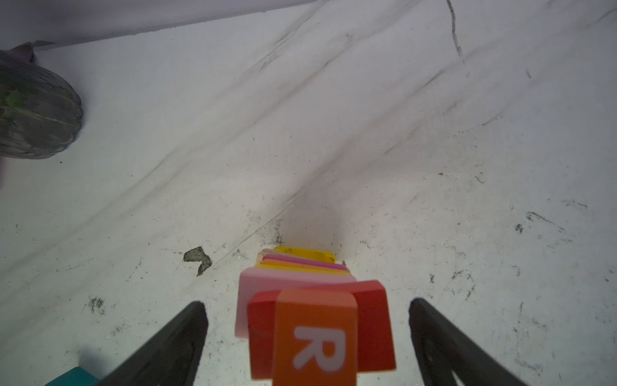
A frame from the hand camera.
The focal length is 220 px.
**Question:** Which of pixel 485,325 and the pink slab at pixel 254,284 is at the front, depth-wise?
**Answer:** pink slab at pixel 254,284

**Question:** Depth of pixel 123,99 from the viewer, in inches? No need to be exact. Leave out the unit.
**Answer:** 11

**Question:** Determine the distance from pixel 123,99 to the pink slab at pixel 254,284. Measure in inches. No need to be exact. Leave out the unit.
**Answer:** 12

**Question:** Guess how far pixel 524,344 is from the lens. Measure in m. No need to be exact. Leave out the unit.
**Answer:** 0.19

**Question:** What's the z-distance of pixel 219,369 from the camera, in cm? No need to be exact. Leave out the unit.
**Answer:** 21

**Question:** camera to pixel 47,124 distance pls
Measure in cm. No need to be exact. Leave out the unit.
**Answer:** 24

